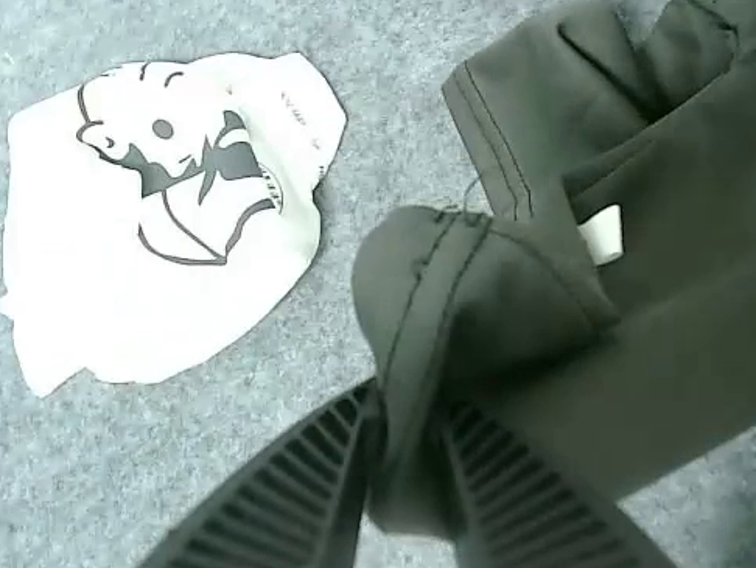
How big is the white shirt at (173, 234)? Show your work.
True size ≈ 14.4 cm
Edges: (157, 61), (187, 369)
Size in the image = sqrt((187 - 157)^2 + (369 - 61)^2) = 309 px
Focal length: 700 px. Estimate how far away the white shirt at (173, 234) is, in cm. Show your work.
Depth = focal length * true size / size in the image = 700 * 14.4 / 309 = 32.6 cm
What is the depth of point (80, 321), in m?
0.337
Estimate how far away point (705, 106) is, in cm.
23.6
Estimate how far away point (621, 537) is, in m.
0.090
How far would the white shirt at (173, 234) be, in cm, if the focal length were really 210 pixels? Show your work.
Depth = focal length * true size / size in the image = 210 * 14.4 / 309 = 9.8 cm
